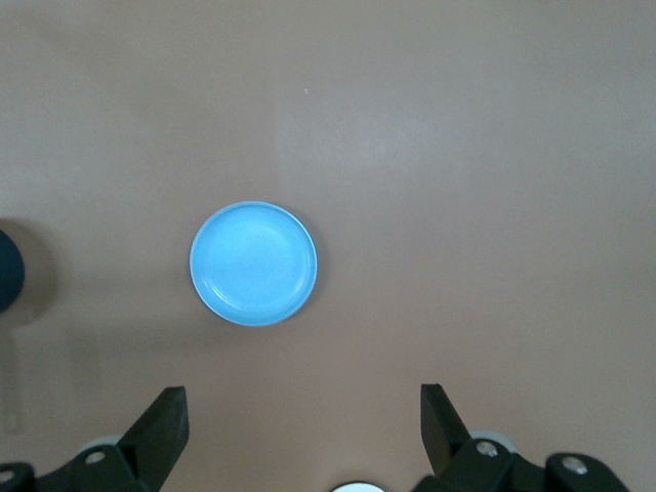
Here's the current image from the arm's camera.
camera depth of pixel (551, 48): 25 inches.
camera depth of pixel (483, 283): 27 inches.
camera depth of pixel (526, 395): 28 inches.
